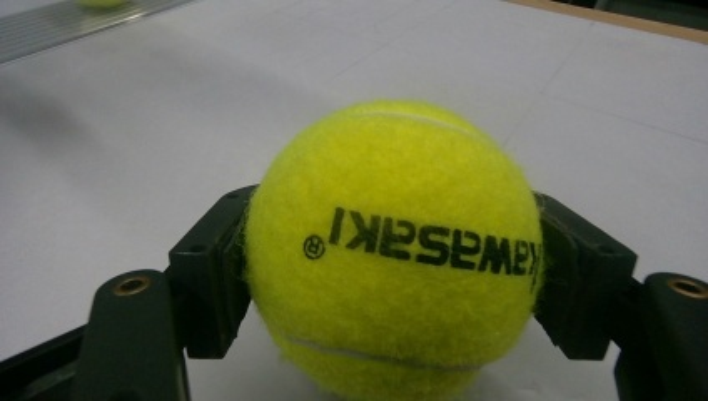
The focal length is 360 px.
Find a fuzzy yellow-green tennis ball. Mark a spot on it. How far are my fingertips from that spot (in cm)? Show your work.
Where the fingertips would meet: at (382, 221), depth ≈ 11.2 cm
Fuzzy yellow-green tennis ball: at (394, 241), depth ≈ 5.0 cm
Ahead = object depth - fingertip depth = 5.0 - 11.2 = -6.2 cm
Right of the fingertips ≈ -0.3 cm
Down from the fingertips ≈ -0.1 cm
Total distance = √(ahead² + right² + down²) = √((-6.2)² + (-0.3)² + (-0.1)²) = 6.2 cm
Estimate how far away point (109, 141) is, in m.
0.20
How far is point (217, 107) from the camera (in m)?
0.22
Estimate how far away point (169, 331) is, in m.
0.05
